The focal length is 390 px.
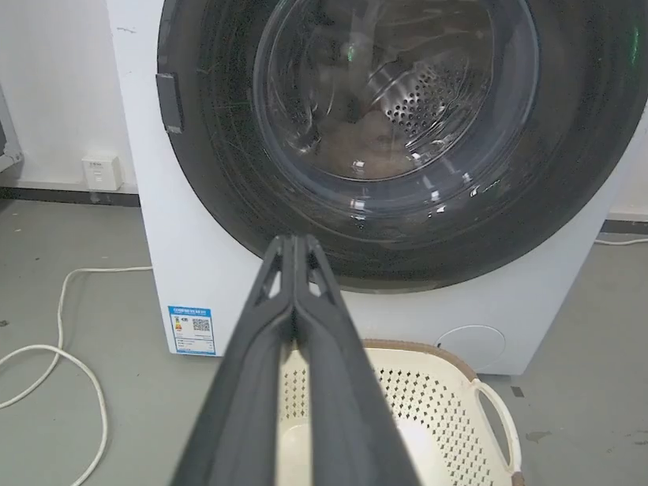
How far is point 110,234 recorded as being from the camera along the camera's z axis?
99.9 centimetres

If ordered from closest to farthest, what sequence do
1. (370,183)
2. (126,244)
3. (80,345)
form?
(370,183)
(80,345)
(126,244)

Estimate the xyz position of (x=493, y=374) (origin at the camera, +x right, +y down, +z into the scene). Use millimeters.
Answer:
(290, 225, 683)

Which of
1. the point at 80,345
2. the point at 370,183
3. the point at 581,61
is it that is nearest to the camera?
the point at 581,61

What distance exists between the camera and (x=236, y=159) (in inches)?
17.22

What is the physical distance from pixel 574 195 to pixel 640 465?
46.9 cm

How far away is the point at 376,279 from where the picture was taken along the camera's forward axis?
503 millimetres

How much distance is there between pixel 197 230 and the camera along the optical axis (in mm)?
515

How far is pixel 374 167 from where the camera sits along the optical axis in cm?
49.7

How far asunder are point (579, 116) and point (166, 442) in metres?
0.67

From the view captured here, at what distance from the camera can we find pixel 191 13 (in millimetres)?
348

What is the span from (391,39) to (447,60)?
0.216 ft

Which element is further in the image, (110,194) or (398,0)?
(110,194)

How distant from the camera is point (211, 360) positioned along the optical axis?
0.69 m

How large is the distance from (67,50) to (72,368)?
0.77 m

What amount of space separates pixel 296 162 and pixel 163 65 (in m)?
0.19

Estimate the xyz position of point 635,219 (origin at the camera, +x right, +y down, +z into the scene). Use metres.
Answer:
(0.890, -0.067, 1.118)

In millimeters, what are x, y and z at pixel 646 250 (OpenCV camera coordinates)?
(889, 21, 1082)

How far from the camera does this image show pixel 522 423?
0.64 meters

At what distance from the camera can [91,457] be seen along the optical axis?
537 mm

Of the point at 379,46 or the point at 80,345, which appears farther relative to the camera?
the point at 80,345

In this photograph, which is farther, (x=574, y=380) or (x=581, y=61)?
(x=574, y=380)

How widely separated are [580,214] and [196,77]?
491mm
